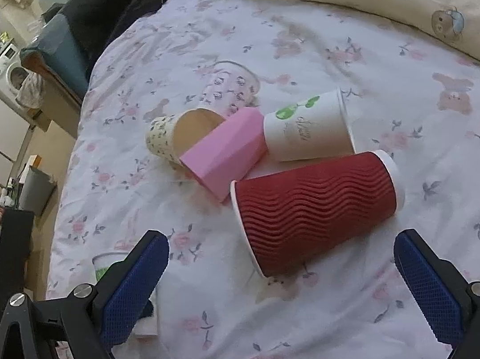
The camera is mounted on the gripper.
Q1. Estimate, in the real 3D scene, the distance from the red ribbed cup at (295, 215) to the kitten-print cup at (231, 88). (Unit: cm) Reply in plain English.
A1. My estimate is 18.9 centimetres.

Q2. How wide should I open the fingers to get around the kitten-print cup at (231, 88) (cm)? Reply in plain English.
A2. 6.0 centimetres

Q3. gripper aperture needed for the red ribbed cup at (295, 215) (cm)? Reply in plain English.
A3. Approximately 6.8 centimetres.

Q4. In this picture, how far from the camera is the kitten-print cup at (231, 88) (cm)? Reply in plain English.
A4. Depth: 31.7 centimetres.

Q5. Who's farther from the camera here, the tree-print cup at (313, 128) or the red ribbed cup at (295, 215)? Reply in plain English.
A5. It would be the tree-print cup.

